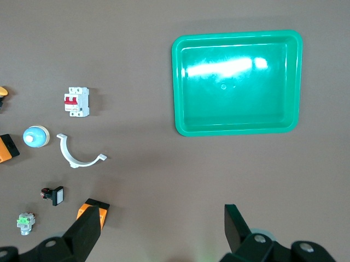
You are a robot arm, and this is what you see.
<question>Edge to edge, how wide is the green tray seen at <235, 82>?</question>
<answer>Around 33 centimeters across.</answer>
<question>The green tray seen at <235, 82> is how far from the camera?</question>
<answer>Roughly 58 centimeters from the viewpoint.</answer>
